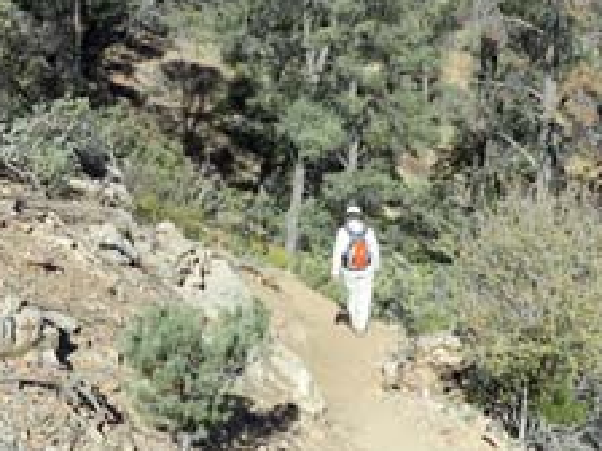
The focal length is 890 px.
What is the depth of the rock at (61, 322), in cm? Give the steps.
Edges: (41, 313), (79, 330)
Actual size ≈ 35.3 cm
Apparent size = √((79 − 41)² + (330 − 313)²) = 42 px
Distance = focal length × actual size / apparent size = 890 × 35.3 / 42 = 748.0 cm
